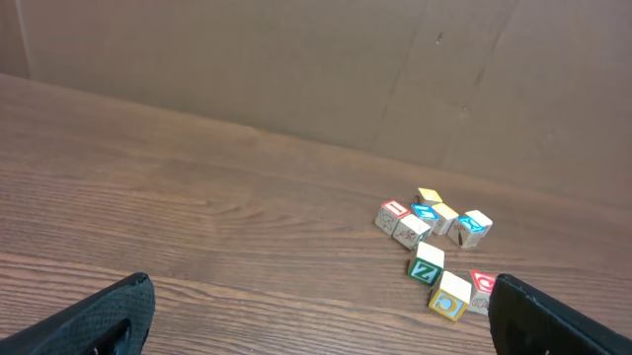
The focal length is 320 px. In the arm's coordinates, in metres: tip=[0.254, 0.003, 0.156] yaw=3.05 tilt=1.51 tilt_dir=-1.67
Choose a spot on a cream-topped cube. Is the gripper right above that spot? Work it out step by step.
Cream-topped cube: pixel (449, 294)
Going straight down, the gripper lands: below the image
Gap right in the image ≈ 0.169 m
Gap up in the image ≈ 0.149 m
Image right, in the arm's axes = (cos(yaw), sin(yaw)) = (cos(3.05), sin(3.05)) = (-0.996, 0.091)
Image up, in the arm's axes = (-sin(yaw), cos(yaw)) = (-0.091, -0.996)
Move = gap right · image right + gap up · image up = 0.169 · (-0.996, 0.091) + 0.149 · (-0.091, -0.996) = (-0.182, -0.133) m
New position = tip + move = (0.254, 0.003) + (-0.182, -0.133) = (0.072, -0.130) m
Distance to move = √((-0.182)² + (-0.133)²) = 0.225 m
Lined up (within 0.02 m)? 0.225 ≥ 0.02, so no
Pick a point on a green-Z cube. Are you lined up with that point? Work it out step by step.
Green-Z cube: pixel (428, 266)
Going straight down, the gripper lands: below the image
Gap right in the image ≈ 0.160 m
Gap up in the image ≈ 0.187 m
Image right, in the arm's axes = (cos(yaw), sin(yaw)) = (cos(3.05), sin(3.05)) = (-0.996, 0.091)
Image up, in the arm's axes = (-sin(yaw), cos(yaw)) = (-0.091, -0.996)
Move = gap right · image right + gap up · image up = 0.160 · (-0.996, 0.091) + 0.187 · (-0.091, -0.996) = (-0.176, -0.172) m
New position = tip + move = (0.254, 0.003) + (-0.176, -0.172) = (0.078, -0.169) m
Distance to move = √((-0.176)² + (-0.172)²) = 0.246 m
Lined up (within 0.02 m)? 0.246 ≥ 0.02, so no
